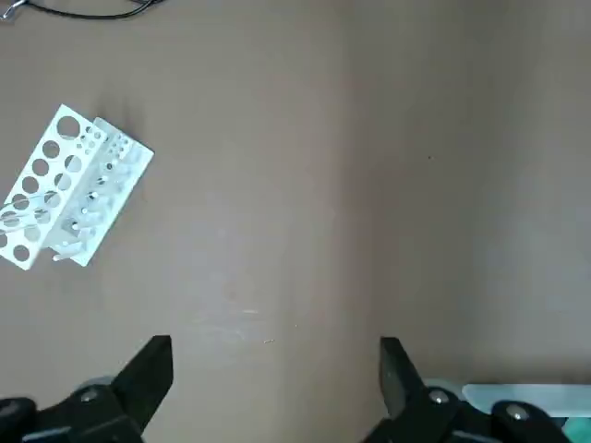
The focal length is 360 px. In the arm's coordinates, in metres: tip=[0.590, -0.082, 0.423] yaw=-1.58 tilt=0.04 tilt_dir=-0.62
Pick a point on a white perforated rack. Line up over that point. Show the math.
White perforated rack: at (78, 177)
Spot straight below the gripper: (290, 233)
Gap right in the image ≈ -0.277 m
Gap up in the image ≈ 0.086 m
Image right, in the arm's axes = (cos(yaw), sin(yaw)) = (cos(-1.58), sin(-1.58)) = (-0.009, -1.000)
Image up, in the arm's axes = (-sin(yaw), cos(yaw)) = (1.000, -0.009)
Move = gap right * image right + gap up * image up = -0.277 * (-0.009, -1.000) + 0.086 * (1.000, -0.009) = (0.088, 0.276) m
New position = tip + move = (0.590, -0.082) + (0.088, 0.276) = (0.678, 0.194) m
Distance to move = sqrt(0.088^2 + 0.276^2) = 0.290 m
Lined up already (within 0.02 m)? 0.290 >= 0.02, so no
